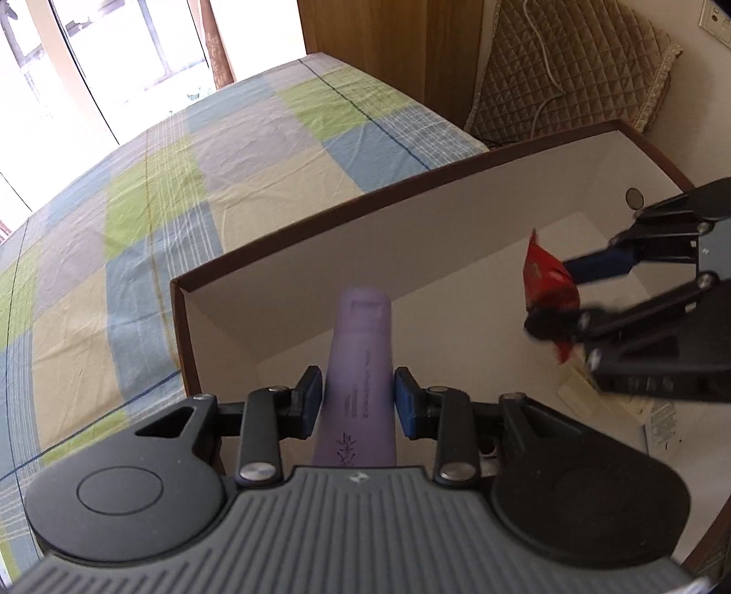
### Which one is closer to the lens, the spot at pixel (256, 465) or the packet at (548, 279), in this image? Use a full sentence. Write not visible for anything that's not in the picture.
Measured from the camera, the closer of the spot at pixel (256, 465) and the packet at (548, 279) is the spot at pixel (256, 465).

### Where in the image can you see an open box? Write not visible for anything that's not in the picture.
(319, 219)

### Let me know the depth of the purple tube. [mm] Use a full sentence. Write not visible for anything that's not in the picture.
The distance from the camera to the purple tube comes out to 144mm.

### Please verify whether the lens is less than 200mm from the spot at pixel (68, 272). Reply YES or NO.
NO.

